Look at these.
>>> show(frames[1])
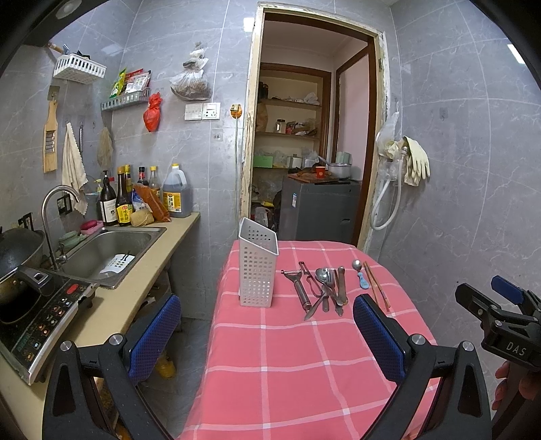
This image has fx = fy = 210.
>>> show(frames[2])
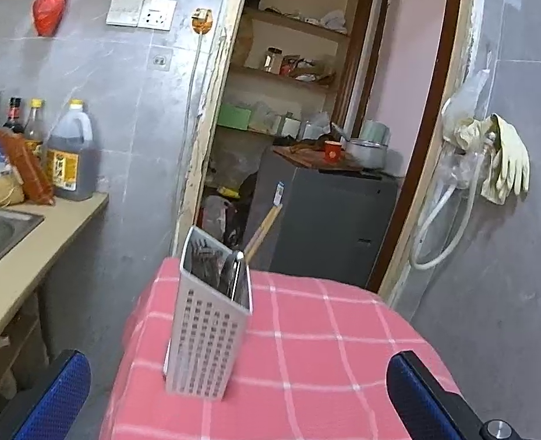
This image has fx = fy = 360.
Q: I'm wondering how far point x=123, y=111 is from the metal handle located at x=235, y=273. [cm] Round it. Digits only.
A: 64
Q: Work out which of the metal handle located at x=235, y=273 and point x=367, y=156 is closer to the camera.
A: metal handle located at x=235, y=273
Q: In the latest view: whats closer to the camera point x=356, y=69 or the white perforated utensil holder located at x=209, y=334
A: white perforated utensil holder located at x=209, y=334
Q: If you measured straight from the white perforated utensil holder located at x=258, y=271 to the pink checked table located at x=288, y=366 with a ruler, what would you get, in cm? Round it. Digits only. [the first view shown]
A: 19
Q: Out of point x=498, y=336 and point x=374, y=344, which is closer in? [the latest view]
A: point x=374, y=344
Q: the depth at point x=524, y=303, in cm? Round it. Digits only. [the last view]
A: 73
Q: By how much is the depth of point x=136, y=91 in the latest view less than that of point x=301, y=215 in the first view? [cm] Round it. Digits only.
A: 59
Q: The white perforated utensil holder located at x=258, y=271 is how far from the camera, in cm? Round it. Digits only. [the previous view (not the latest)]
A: 40
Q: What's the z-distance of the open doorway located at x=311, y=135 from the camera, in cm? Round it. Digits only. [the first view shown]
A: 206
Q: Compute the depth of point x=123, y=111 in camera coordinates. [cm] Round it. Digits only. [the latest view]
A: 84
